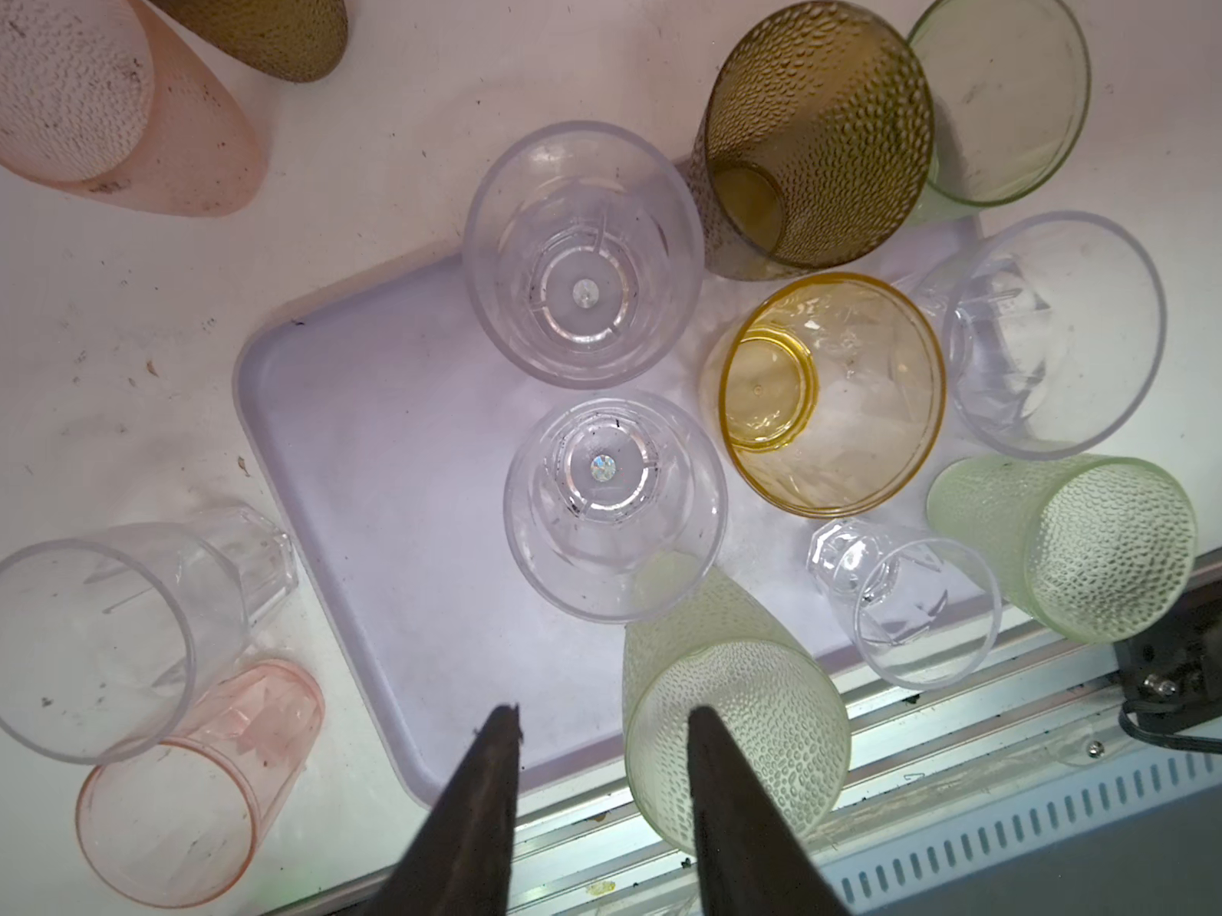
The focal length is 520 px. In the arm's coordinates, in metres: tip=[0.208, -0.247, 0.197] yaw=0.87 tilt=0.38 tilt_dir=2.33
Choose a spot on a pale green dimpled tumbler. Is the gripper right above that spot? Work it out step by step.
Pale green dimpled tumbler: pixel (1082, 527)
Going straight down, the gripper lands at: (581, 514)
Error right in the picture: about 0.200 m
Error up in the picture: about 0.009 m, ignoring height (the point only appears below the landing spot because of the viewpoint)
Picture right, in the arm's axes = (cos(yaw), sin(yaw)) = (cos(0.87), sin(0.87)) = (0.645, 0.764)
Picture up, in the arm's axes = (-sin(yaw), cos(yaw)) = (-0.764, 0.645)
Move = error right * picture right + error up * picture up = 0.200 * (0.645, 0.764) + 0.009 * (-0.764, 0.645) = (0.122, 0.159) m
Target = tip + move = (0.208, -0.247) + (0.122, 0.159) = (0.330, -0.088) m
Distance to move = sqrt(0.122^2 + 0.159^2) = 0.200 m
Lined up (within 0.02 m)? 0.200 >= 0.02, so no
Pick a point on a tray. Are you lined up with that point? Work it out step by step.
Tray: pixel (386, 406)
Going straight down, the gripper lands at: (581, 514)
Error right in the picture: about -0.102 m
Error up in the picture: about 0.056 m
Picture right, in the arm's axes = (cos(yaw), sin(yaw)) = (cos(0.87), sin(0.87)) = (0.645, 0.764)
Picture up, in the arm's axes = (-sin(yaw), cos(yaw)) = (-0.764, 0.645)
Move = error right * picture right + error up * picture up = -0.102 * (0.645, 0.764) + 0.056 * (-0.764, 0.645) = (-0.109, -0.042) m
Target = tip + move = (0.208, -0.247) + (-0.109, -0.042) = (0.099, -0.289) m
Distance to move = sqrt((-0.109)^2 + (-0.042)^2) = 0.117 m
Lined up (within 0.02 m)? 0.117 >= 0.02, so no
